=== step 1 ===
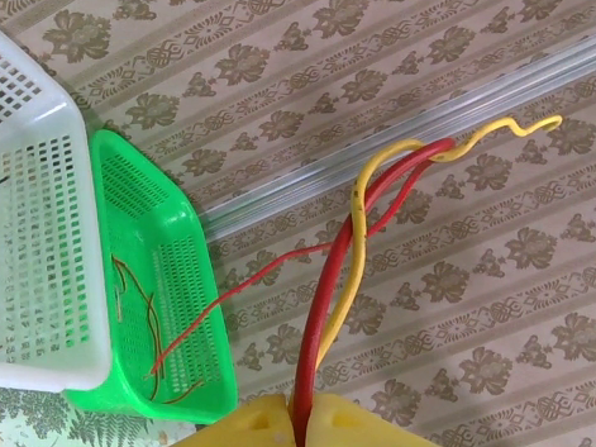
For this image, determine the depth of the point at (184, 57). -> About 23.7 in
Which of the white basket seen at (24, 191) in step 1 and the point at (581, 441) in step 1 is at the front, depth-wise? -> The white basket seen at (24, 191) in step 1
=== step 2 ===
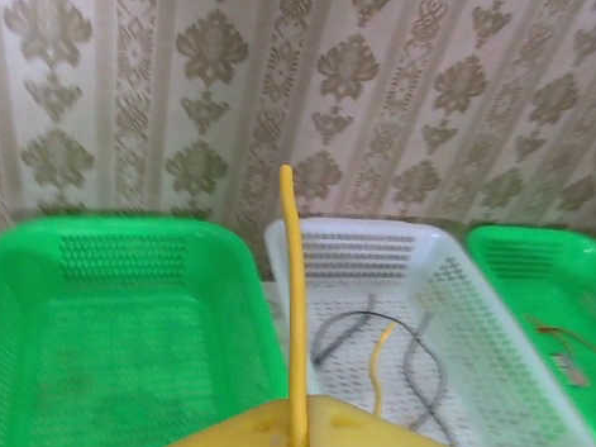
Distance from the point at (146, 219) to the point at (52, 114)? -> About 5.7 in
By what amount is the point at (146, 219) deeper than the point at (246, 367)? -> About 2.9 in
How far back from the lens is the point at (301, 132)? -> About 21.8 in
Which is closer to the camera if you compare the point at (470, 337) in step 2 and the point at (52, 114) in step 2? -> The point at (52, 114) in step 2
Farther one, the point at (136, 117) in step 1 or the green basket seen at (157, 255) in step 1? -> The green basket seen at (157, 255) in step 1
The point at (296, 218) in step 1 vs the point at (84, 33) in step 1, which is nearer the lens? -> The point at (84, 33) in step 1
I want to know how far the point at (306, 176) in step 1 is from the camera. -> About 34.2 in
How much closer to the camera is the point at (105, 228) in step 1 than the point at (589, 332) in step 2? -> 7.8 in
